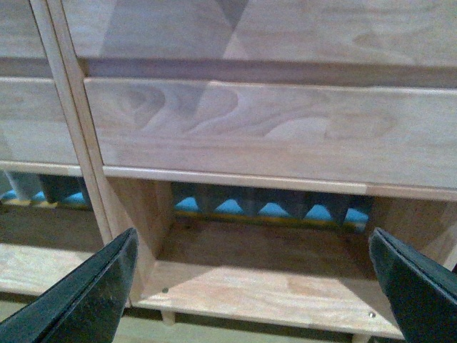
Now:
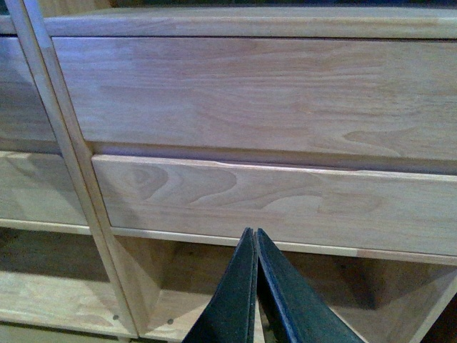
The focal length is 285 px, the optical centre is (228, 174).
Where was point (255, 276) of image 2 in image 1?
on the gripper
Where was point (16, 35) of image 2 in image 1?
out of view
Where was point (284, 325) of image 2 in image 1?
on the gripper
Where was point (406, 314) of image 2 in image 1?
hidden
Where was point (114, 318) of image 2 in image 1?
hidden
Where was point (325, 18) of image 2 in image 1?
out of view
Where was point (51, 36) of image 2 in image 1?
out of view
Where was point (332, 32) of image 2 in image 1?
out of view
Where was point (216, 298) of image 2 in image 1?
on the gripper
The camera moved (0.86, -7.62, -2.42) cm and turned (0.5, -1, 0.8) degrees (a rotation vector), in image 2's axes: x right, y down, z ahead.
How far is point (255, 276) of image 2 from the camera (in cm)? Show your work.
Match in image 1: it moves with the camera, so can't triangulate
Estimated depth ≈ 7.6 cm
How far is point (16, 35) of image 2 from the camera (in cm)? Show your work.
Match in image 1: out of view, so can't triangulate
Estimated depth ≈ 32.0 cm
